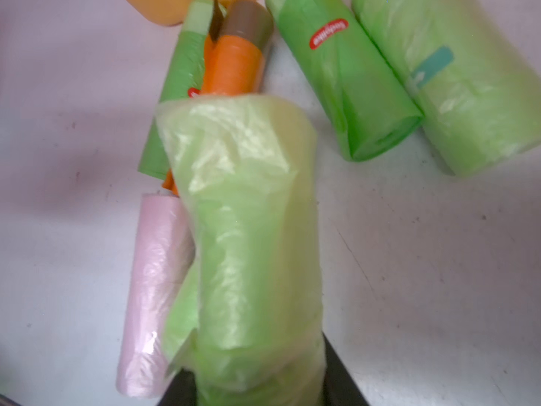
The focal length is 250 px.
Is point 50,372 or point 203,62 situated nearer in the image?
point 203,62

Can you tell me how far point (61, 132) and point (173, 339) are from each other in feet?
0.98

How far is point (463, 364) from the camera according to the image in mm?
152

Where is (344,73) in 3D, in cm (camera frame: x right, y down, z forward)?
(4.6, -7.5, 15.7)

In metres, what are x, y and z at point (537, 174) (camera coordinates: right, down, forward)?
(0.156, -0.015, 0.154)

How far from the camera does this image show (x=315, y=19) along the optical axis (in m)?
0.17

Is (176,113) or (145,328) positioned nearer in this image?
(176,113)

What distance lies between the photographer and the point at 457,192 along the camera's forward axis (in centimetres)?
16.5

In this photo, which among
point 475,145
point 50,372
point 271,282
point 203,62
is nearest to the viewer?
point 271,282

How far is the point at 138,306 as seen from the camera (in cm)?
17.6

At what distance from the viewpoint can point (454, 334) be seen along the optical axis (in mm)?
155

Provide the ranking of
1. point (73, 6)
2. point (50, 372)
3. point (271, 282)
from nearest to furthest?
point (271, 282)
point (50, 372)
point (73, 6)

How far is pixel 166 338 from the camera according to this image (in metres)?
0.16

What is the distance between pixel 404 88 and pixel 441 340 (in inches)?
5.67

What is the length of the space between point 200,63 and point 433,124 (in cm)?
17.4

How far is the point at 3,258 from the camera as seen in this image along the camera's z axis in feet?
1.00

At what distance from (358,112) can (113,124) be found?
0.26 metres

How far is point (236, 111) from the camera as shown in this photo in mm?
69

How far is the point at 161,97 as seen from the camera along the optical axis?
20.8cm

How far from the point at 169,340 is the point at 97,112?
262 mm

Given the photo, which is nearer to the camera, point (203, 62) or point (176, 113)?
point (176, 113)

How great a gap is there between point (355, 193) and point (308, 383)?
0.14 meters

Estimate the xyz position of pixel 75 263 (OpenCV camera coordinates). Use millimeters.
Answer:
(-213, 62, 263)
